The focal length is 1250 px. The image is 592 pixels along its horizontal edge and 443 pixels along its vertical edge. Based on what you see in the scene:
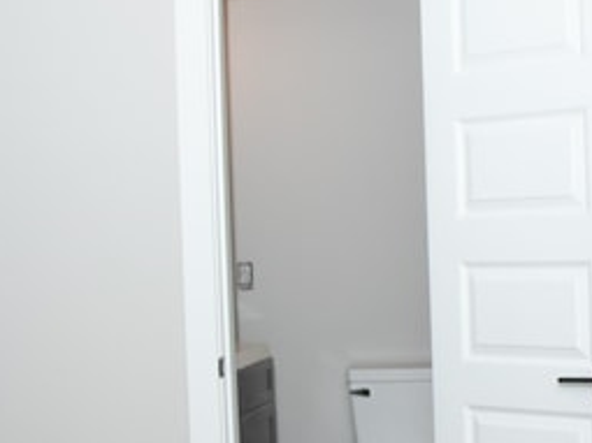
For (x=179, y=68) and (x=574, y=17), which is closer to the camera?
(x=574, y=17)

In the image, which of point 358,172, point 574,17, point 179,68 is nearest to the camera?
point 574,17

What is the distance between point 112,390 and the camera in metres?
3.61

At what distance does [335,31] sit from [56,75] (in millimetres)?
1366

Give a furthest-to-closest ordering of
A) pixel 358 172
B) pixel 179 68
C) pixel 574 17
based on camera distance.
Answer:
1. pixel 358 172
2. pixel 179 68
3. pixel 574 17

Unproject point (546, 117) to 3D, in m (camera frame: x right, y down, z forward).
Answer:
(0.62, -0.26, 3.05)

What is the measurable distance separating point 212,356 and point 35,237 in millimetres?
638

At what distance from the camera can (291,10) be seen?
15.7 ft

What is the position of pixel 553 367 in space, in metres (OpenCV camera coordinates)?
(0.64, 0.36, 3.03)

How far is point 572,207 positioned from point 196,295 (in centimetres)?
110

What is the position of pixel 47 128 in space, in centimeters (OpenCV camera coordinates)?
(-70, -26, 368)

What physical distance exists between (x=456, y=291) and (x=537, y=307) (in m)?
0.24

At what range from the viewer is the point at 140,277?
359 centimetres

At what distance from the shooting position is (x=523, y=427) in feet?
10.1

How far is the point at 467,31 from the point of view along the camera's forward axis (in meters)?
3.20

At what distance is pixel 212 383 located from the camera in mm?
3492

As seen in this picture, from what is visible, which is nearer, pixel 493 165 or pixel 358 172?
pixel 493 165

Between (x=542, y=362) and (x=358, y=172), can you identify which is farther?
(x=358, y=172)

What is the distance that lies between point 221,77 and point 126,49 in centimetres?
29

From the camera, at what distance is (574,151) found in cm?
300

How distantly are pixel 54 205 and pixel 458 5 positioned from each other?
1.30 metres

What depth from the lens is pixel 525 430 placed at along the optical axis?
10.1 ft

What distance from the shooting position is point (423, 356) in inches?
180
